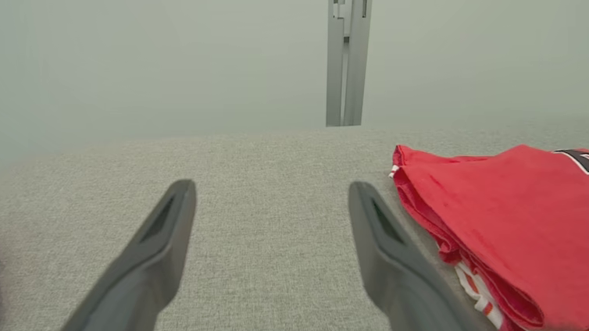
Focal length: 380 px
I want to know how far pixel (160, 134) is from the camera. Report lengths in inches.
32.6
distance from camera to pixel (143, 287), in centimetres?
6.9
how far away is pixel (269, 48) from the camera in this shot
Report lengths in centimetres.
77.0
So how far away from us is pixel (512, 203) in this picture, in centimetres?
28.6
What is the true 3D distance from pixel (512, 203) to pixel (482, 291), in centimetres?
8.0
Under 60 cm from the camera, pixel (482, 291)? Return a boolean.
True
